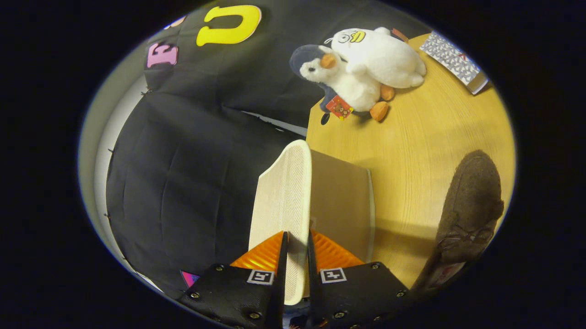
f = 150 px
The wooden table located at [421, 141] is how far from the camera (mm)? 182mm from the camera.
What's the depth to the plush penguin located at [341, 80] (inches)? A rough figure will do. About 9in.
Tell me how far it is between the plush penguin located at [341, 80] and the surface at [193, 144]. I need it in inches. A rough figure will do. approx 35in
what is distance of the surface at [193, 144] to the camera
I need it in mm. That's 754mm.
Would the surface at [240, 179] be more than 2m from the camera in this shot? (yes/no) No.
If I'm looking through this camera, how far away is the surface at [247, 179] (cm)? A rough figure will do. It's about 84cm away.
